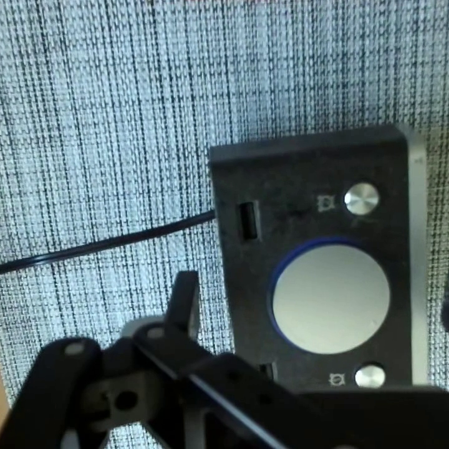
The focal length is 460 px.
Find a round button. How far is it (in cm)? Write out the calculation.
Location: (332, 285)
Endpoints: (272, 299), (389, 299)
Apparent span = 389 − 272 = 117 px
Real span ≈ 3.7 cm
Distance from the camera = focal length × real span / apparent span = 460 × 3.7 / 117 = 14.5 cm
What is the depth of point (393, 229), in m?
0.14
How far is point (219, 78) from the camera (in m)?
0.19
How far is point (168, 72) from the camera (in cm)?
19.0
